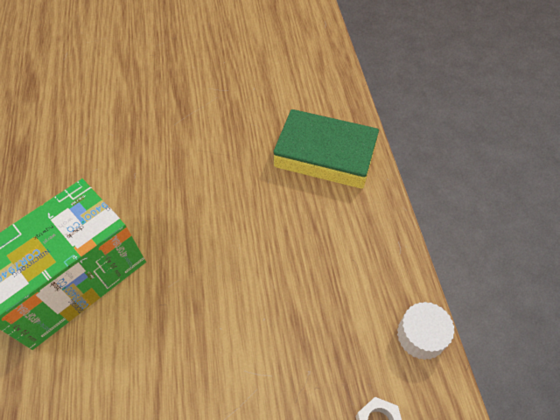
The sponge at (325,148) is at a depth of 51 cm.
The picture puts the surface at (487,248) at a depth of 150 cm.
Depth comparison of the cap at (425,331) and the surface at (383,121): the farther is the surface at (383,121).
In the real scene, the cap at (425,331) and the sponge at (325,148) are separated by 21 cm, point to point.
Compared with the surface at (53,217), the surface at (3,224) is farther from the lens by 8 cm.
